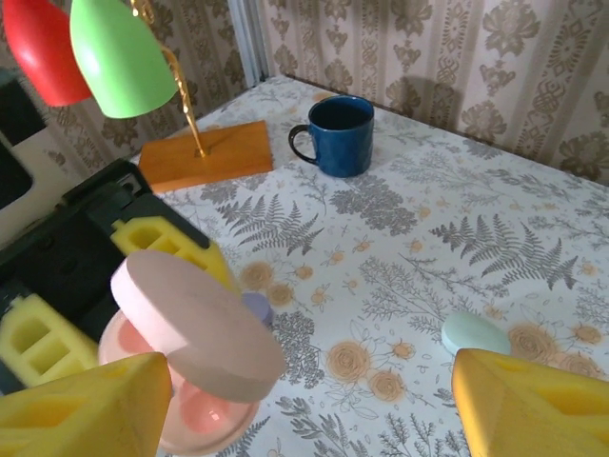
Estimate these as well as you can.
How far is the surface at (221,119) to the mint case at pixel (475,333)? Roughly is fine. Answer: Somewhere around 56 centimetres.
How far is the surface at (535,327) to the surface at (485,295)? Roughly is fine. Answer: Somewhere around 5 centimetres.
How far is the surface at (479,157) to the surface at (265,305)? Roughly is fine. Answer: Somewhere around 38 centimetres.
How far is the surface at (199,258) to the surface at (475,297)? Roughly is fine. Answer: Somewhere around 33 centimetres.
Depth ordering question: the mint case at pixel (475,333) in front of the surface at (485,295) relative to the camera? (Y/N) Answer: Y
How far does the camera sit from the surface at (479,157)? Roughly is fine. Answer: Depth: 54 centimetres.
